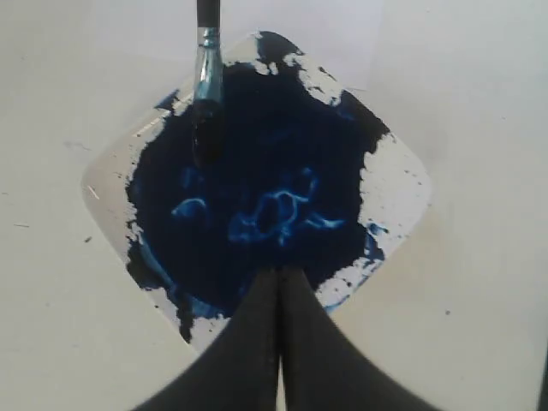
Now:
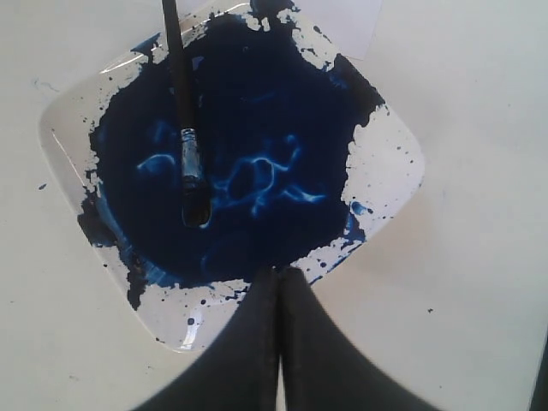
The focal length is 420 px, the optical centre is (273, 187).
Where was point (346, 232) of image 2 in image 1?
[366, 252]
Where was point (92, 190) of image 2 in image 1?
[134, 239]
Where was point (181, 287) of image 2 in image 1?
[224, 317]
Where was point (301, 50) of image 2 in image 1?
[309, 89]
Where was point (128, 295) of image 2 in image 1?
[180, 331]
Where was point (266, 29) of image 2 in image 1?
[274, 73]
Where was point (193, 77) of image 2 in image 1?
[212, 124]
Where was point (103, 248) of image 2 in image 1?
[152, 291]
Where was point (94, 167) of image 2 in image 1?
[134, 217]
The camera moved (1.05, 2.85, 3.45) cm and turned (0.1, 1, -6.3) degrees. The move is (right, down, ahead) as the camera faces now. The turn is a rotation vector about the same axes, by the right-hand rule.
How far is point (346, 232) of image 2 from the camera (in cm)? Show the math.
Same point in image 1: (366, 252)
Lens distortion: small
With the camera's turn undone = (366, 252) rotated by (-0.1, -1, 6.3) degrees = (351, 262)
Parallax in y = 262 - 232 = 30 px
Pixels from centre = 262 - 187 = 75 px
Depth = (focal length * move down - pixels from centre * move ahead) / parallax = (420 * 2.85 - 75 * 3.45) / 30 = (1197 - 258.75) / 30 = 938.25 / 30 = 31.3 cm
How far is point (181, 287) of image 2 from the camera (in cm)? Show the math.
Same point in image 1: (224, 317)
Lens distortion: small
With the camera's turn undone = (224, 317) rotated by (-0.1, -1, 6.3) degrees = (202, 312)
Parallax in y = 312 - 287 = 25 px
Pixels from centre = 312 - 187 = 125 px
Depth = (focal length * move down - pixels from centre * move ahead) / parallax = (420 * 2.85 - 125 * 3.45) / 25 = (1197 - 431.25) / 25 = 765.75 / 25 = 30.6 cm
